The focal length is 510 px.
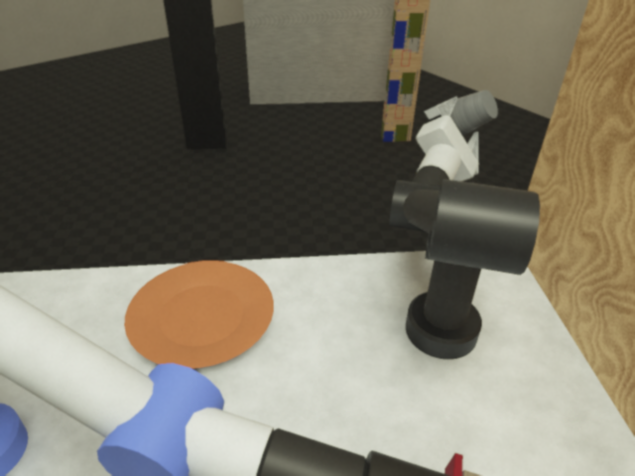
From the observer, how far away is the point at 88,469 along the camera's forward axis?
1.659 ft

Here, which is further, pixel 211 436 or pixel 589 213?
pixel 589 213

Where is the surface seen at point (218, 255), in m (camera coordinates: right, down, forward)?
(-0.342, 0.060, 1.782)

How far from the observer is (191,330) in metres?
0.642

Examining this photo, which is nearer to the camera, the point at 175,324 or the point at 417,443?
the point at 417,443

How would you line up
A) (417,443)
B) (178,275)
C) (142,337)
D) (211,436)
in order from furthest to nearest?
1. (178,275)
2. (142,337)
3. (417,443)
4. (211,436)

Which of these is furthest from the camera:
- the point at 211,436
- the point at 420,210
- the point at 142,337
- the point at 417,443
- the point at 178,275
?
the point at 178,275

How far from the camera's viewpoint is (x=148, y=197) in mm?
2052

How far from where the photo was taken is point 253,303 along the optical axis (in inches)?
26.45

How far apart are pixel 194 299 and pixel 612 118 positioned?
1.773 ft

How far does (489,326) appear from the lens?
0.661 metres

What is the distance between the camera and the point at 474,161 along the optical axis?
2.765 feet

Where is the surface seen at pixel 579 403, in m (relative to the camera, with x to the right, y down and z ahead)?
(0.293, 0.184, 0.574)

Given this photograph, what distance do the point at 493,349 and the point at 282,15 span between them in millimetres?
2259

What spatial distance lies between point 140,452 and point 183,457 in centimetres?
2.7

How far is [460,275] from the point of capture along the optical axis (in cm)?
55.5

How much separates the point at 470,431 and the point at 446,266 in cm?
17.6

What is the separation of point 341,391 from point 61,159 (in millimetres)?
2125

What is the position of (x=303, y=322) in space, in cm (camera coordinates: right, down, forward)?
(-1.8, 10.9, 66.1)

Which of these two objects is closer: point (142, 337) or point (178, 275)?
point (142, 337)

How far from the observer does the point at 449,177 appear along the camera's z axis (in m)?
0.780

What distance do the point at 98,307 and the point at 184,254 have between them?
1122 mm

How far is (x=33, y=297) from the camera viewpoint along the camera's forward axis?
2.257ft
